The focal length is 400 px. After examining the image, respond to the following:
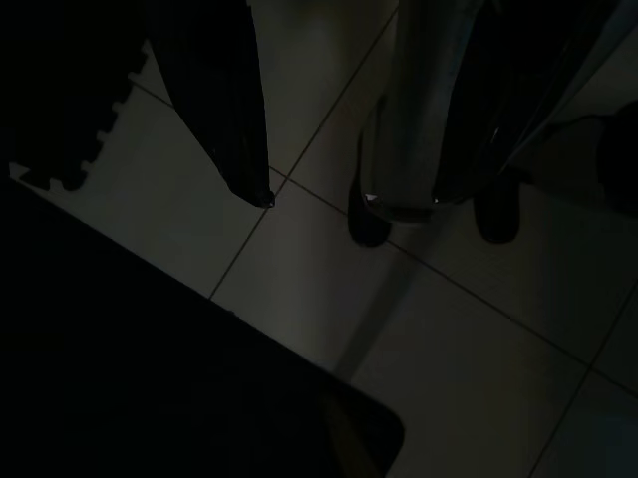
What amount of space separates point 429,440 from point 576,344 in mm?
301

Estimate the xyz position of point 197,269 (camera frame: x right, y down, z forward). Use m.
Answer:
(-0.208, 0.036, 0.667)

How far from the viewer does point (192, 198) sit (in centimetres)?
67.4

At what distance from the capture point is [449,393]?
2.160 ft

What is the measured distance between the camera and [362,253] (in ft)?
2.194

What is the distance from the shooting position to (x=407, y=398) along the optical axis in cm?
65.7

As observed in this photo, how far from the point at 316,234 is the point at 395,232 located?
0.134m

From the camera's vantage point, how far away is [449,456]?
654 mm

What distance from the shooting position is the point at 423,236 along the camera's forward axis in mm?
671

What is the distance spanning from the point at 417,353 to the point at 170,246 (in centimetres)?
45.4

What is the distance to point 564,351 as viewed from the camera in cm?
66.5

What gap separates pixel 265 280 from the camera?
2.186 feet

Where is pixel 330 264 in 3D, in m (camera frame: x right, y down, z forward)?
(0.016, 0.028, 0.668)

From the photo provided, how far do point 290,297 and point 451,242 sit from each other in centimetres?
28.8

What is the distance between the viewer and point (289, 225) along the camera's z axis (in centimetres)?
67.1

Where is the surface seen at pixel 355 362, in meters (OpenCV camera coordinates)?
(0.058, 0.192, 0.659)

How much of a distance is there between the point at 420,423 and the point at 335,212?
38.2 centimetres

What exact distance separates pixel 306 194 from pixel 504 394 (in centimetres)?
47.7

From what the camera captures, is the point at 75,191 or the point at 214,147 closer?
the point at 214,147

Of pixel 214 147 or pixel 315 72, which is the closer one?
pixel 214 147

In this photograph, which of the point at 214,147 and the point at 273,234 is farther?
the point at 273,234
